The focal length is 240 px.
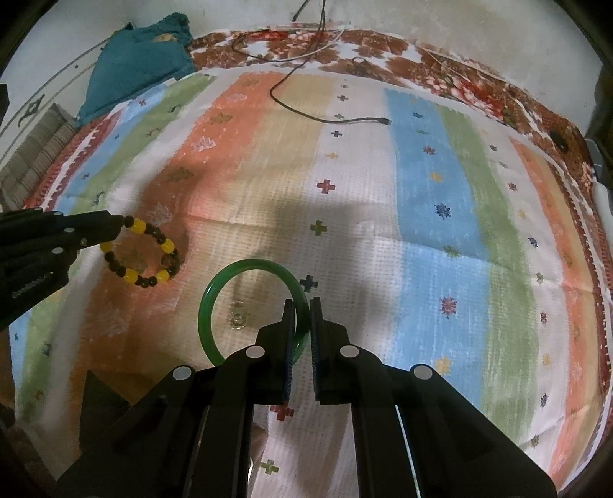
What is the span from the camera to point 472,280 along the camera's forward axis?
8.06 inches

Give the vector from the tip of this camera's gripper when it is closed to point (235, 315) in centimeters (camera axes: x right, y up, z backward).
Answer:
(-6.2, -2.1, -6.6)

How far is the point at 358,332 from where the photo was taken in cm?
18.7

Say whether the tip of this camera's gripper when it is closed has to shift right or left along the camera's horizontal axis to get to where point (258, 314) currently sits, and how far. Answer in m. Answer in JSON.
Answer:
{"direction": "left", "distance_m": 0.042}

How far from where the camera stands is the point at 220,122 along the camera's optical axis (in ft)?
1.06

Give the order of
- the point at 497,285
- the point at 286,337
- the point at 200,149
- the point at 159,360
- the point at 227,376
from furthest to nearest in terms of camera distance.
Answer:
the point at 200,149 > the point at 497,285 > the point at 159,360 > the point at 286,337 > the point at 227,376

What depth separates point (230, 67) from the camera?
1.490 ft

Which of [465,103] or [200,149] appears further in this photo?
[465,103]

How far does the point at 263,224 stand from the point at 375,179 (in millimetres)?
143

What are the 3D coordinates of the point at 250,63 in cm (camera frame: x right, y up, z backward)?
(-14.4, 48.7, -45.7)

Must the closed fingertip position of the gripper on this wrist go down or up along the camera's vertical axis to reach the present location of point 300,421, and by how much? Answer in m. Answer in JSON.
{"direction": "down", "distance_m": 0.100}

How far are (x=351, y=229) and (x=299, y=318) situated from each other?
0.436 feet

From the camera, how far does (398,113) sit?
346mm

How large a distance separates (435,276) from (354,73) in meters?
0.50

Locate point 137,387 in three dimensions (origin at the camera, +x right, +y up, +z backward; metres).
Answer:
(-0.159, -0.130, -0.152)

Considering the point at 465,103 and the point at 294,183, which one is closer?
the point at 294,183

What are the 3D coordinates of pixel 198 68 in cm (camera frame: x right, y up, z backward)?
(-30.6, 52.0, -47.1)

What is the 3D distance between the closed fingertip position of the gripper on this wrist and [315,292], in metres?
0.08

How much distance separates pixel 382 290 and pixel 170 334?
0.654 feet

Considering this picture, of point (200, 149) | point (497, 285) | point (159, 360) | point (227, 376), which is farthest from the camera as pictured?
point (200, 149)

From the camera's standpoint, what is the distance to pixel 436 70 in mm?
448

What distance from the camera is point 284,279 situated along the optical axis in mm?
132

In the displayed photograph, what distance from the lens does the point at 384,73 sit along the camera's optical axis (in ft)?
1.44

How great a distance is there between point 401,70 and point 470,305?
23.44 inches

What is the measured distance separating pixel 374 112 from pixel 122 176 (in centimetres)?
42.4

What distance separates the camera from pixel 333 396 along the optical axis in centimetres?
6.7

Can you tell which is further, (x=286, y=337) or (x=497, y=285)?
(x=497, y=285)
